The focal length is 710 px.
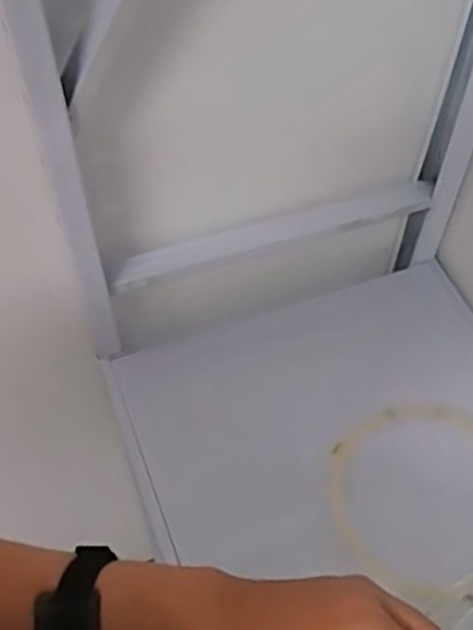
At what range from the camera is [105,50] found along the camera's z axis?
471 millimetres

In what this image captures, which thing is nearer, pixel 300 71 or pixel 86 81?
pixel 86 81

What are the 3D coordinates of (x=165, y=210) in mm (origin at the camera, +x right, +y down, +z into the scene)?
(-68, -102, 703)

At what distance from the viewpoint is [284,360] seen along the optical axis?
874mm

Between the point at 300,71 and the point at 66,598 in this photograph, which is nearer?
the point at 66,598

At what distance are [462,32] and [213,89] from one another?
9.03 inches

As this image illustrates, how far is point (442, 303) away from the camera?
2.702ft

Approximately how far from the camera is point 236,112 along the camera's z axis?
637 mm

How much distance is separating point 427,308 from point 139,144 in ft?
1.301

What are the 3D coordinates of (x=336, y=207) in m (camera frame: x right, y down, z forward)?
(0.104, -0.111, 0.738)

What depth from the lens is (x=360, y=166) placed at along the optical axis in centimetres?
73.7

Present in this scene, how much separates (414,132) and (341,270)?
0.628ft

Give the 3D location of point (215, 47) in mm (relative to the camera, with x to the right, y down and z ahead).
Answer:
(-16, -208, 564)

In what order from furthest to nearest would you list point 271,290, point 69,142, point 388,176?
point 271,290
point 388,176
point 69,142

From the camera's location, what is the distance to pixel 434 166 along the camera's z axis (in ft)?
2.431

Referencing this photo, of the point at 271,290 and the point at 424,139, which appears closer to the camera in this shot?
the point at 424,139

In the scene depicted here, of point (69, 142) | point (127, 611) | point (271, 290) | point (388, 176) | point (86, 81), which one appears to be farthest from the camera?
point (271, 290)

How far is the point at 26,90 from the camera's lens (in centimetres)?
55.0

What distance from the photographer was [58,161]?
24.54 inches

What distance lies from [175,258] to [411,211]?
0.266m

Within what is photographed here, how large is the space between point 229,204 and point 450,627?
0.450 meters

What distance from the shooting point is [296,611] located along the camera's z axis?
1.285 ft

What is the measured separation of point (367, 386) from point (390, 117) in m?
0.333
